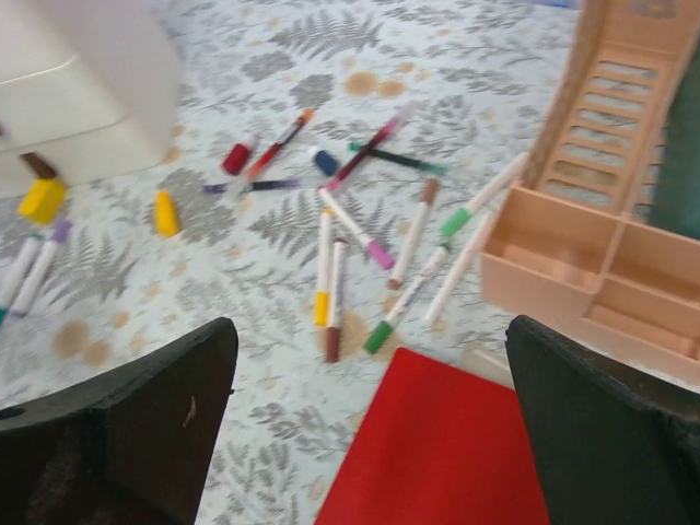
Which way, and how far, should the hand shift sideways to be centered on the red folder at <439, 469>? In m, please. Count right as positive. 0.05
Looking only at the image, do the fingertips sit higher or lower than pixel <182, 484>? higher
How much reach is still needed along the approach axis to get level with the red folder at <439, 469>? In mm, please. 26
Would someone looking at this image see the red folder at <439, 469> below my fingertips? yes
